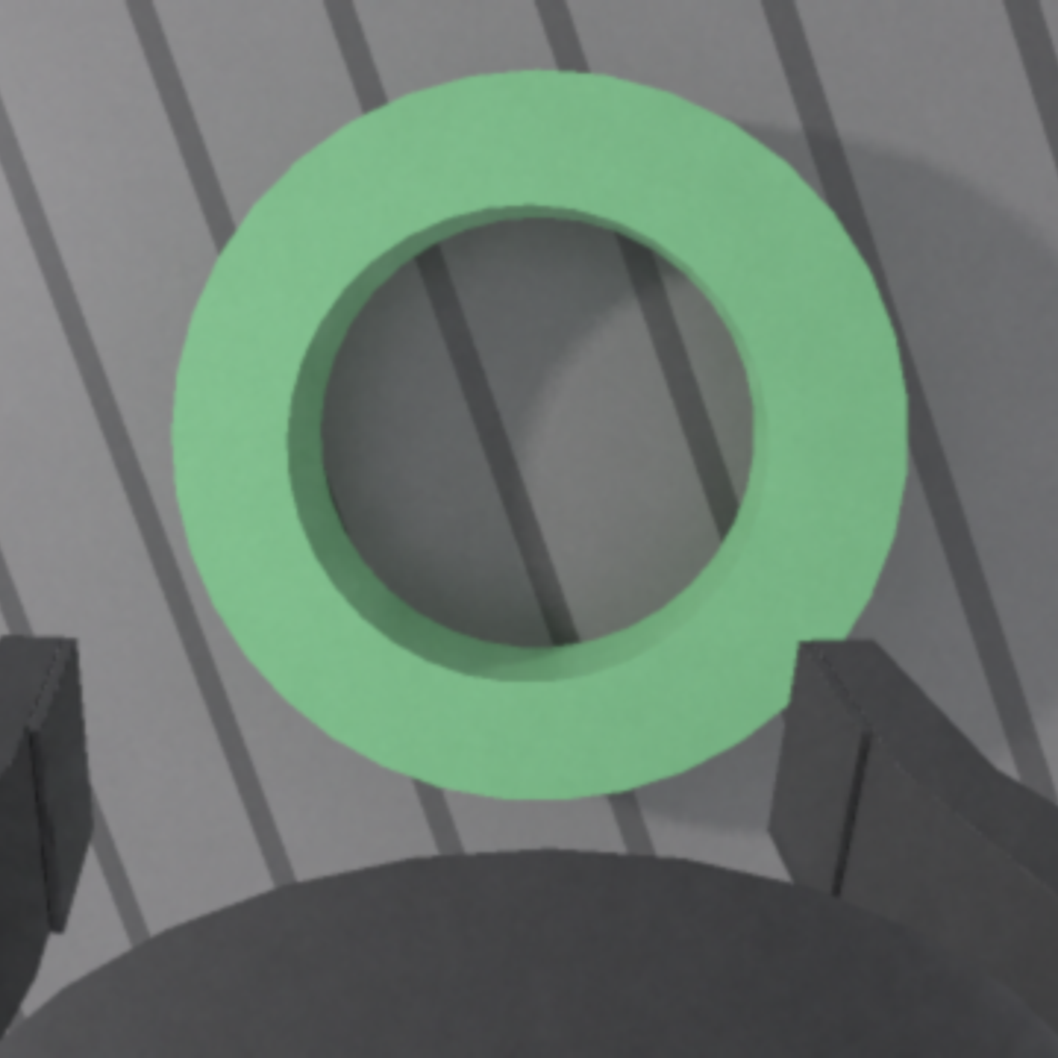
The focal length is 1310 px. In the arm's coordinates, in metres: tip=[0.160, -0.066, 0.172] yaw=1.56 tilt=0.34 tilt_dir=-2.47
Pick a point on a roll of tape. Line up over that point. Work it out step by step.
Roll of tape: at (639, 671)
Where the gripper would land: (517, 567)
Offset right in the image ≈ 0.021 m
Offset up in the image ≈ -0.012 m
Image right, in the arm's axes = (cos(yaw), sin(yaw)) = (cos(1.56), sin(1.56)) = (0.011, 1.000)
Image up, in the arm's axes = (-sin(yaw), cos(yaw)) = (-1.000, 0.011)
Move = offset right × image right + offset up × image up = 0.021 × (0.011, 1.000) + (-0.012) × (-1.000, 0.011) = (0.012, 0.021) m
Goal = tip + move = (0.160, -0.066) + (0.012, 0.021) = (0.172, -0.045) m
Distance to move = √(0.012² + 0.021²) = 0.024 m
Lined up already (within 0.02 m)? 0.024 ≥ 0.02, so no
